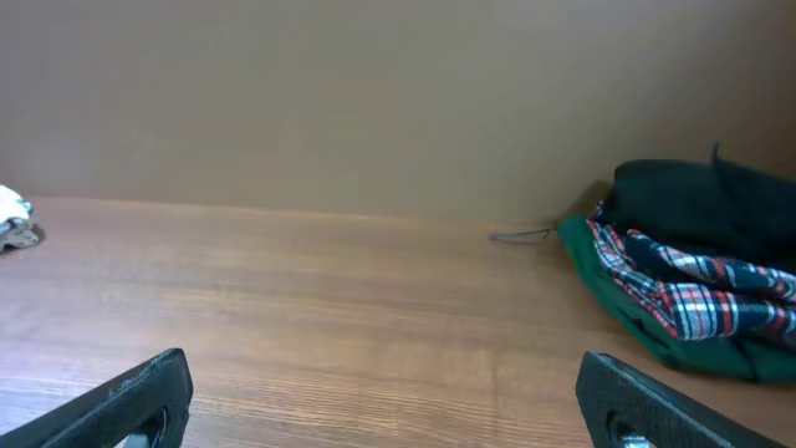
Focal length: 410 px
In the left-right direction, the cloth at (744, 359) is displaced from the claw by 287 mm to the right.
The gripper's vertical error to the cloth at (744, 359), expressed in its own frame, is 168 mm down.
